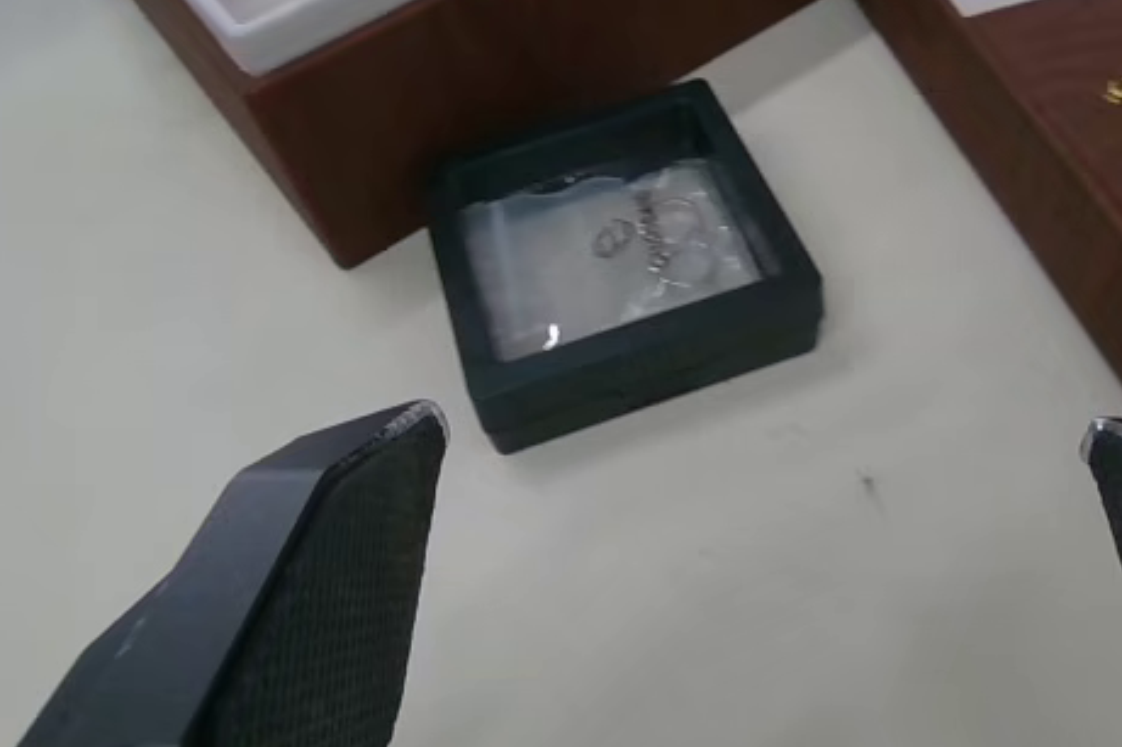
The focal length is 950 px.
What's the square black display case at (539,397)'s width?
[A] 6.8 cm
[B] 3.1 cm
A
Tell me how far into the scene the square black display case at (539,397) sits, measured from the camera.
[A] 10.7 cm
[B] 17.1 cm
B
